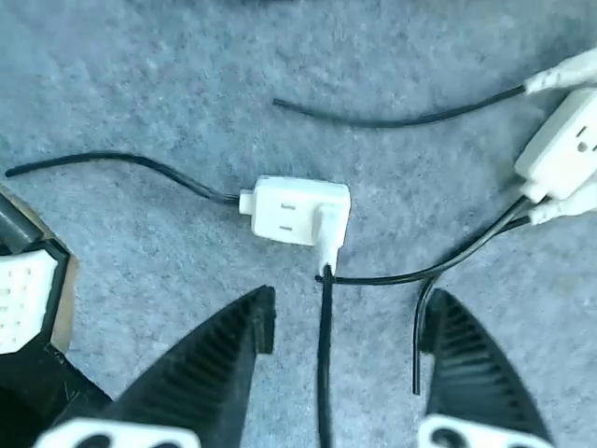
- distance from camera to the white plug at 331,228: 197 millimeters
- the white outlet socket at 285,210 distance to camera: 208 millimeters
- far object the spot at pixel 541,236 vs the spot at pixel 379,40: The spot at pixel 541,236
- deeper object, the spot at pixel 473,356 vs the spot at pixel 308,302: The spot at pixel 308,302
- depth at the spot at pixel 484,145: 222 millimeters
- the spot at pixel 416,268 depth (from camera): 241 millimeters
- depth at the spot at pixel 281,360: 254 millimeters
